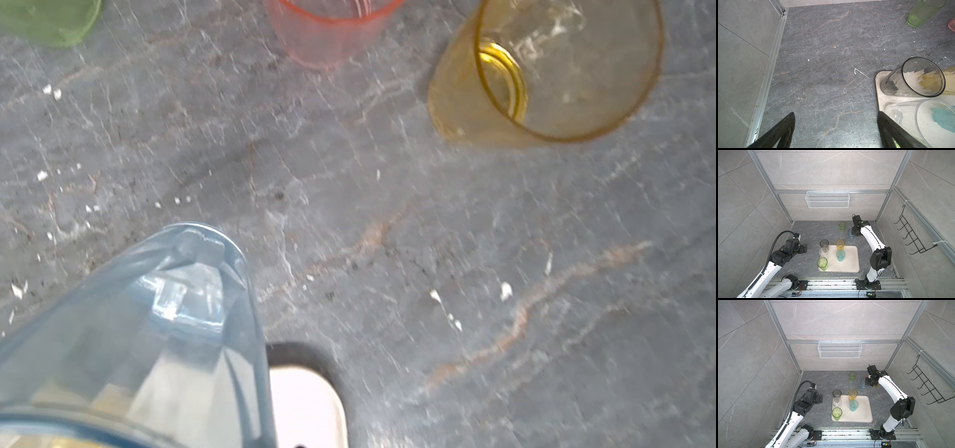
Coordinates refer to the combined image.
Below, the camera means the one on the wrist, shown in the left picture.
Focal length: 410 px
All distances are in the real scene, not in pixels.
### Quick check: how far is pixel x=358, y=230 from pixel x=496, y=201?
About 9.5 cm.

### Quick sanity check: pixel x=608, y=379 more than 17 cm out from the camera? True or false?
True.

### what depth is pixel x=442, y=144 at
About 29.0 cm.

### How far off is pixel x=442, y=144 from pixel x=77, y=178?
About 24.7 cm.

